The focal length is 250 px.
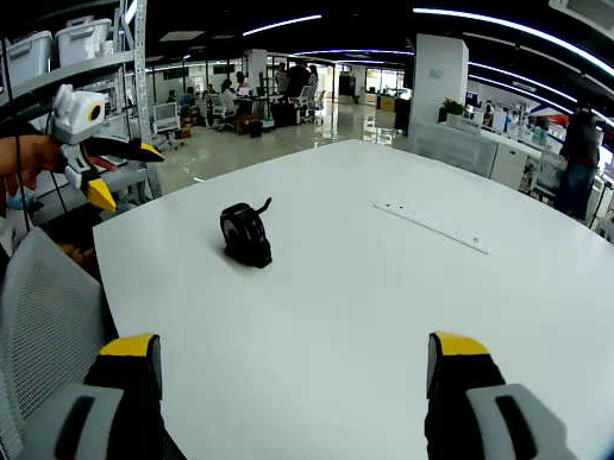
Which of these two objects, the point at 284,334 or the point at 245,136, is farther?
the point at 245,136

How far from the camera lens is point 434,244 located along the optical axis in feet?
1.51

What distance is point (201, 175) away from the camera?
2800 millimetres

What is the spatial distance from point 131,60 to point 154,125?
3437mm

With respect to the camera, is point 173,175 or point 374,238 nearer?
point 374,238

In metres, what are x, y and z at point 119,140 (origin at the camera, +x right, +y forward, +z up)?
(-0.273, 0.275, 0.128)

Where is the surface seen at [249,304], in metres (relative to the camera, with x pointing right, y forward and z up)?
(-0.079, 0.334, -0.105)

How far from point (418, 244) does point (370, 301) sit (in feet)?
0.61

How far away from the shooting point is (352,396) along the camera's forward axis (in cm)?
22.5

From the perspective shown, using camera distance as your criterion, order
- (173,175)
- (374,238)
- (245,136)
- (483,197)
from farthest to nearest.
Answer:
1. (245,136)
2. (173,175)
3. (483,197)
4. (374,238)

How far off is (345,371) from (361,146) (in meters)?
1.00

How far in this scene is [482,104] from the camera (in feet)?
14.40

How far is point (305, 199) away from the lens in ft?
2.00

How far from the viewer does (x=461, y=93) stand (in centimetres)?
376.1

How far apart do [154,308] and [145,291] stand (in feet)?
0.14

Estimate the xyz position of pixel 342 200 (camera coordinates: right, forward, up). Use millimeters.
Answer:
(86, 609, 72)

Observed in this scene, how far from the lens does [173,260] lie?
0.40 metres

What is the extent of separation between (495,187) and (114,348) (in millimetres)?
1086

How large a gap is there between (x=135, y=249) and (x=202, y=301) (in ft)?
0.73

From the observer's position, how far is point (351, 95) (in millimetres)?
5192

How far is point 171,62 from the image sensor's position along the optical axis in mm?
4507

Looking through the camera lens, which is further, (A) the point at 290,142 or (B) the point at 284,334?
(A) the point at 290,142

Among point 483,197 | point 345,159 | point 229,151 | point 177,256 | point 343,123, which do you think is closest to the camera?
point 177,256
